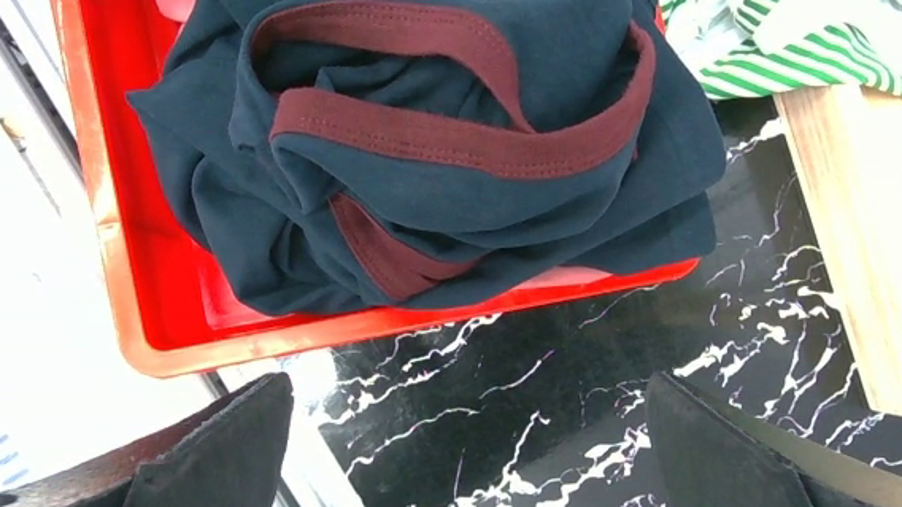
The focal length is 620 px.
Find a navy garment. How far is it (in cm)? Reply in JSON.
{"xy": [413, 112], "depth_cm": 21.8}
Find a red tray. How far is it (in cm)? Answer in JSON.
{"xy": [180, 321], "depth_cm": 32.2}
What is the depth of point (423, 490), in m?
0.381
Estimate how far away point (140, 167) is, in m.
0.310
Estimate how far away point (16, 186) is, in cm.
35.2
